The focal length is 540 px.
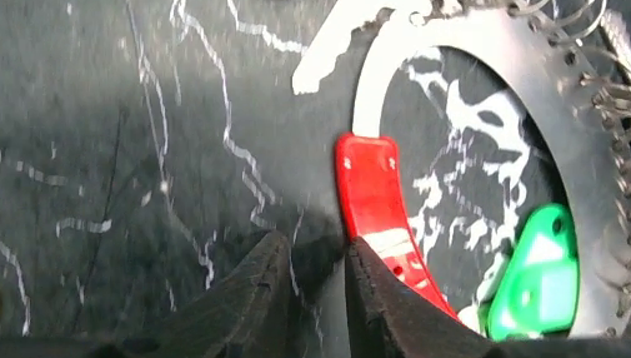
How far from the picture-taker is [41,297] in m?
0.137

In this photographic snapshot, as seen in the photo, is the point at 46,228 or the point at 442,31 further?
the point at 442,31

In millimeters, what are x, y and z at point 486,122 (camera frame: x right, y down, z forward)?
(52, -17, 163)

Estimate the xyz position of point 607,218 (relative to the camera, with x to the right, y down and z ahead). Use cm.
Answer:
(9.4, 1.3, 17.1)

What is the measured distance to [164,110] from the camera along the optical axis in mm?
138

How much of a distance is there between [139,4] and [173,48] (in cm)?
1.3

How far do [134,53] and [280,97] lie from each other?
3.8 centimetres

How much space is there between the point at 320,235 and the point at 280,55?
0.051 m

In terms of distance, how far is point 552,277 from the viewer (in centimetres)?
16.8

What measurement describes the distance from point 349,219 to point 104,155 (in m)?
0.066

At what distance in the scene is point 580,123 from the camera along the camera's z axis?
0.544 feet

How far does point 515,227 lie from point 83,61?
13.3 cm

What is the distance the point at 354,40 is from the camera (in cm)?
14.9

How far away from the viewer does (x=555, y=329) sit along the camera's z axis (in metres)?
0.174

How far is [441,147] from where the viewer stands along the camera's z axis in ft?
0.524

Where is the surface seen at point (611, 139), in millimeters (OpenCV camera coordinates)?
(93, -12, 168)

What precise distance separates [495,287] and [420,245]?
31 millimetres

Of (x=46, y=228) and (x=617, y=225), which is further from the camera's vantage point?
(x=617, y=225)

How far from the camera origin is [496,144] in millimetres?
164

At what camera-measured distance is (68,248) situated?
137 millimetres

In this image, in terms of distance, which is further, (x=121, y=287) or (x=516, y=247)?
(x=516, y=247)
